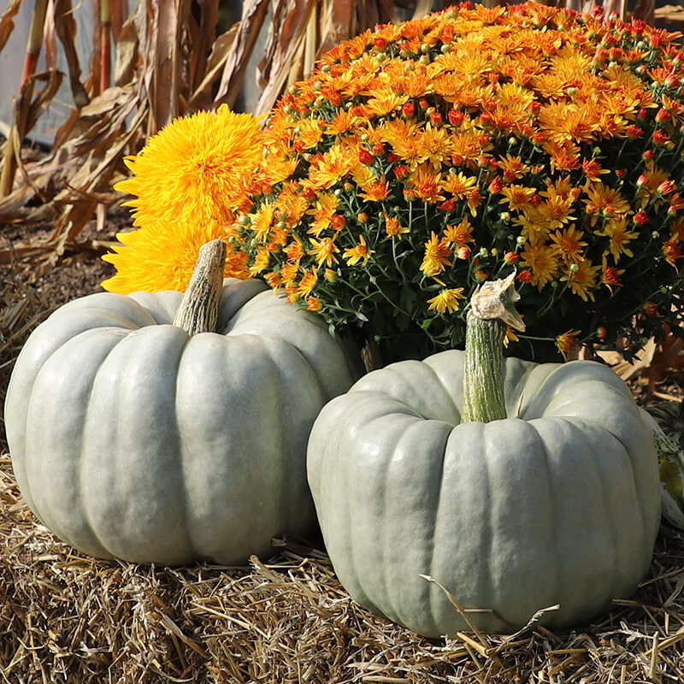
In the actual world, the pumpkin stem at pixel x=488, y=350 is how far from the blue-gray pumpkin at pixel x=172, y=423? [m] 0.30 m
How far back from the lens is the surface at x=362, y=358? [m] 1.36 m
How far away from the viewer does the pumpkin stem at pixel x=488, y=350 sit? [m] 1.14 m
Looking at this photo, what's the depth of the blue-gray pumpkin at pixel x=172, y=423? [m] 1.22 m
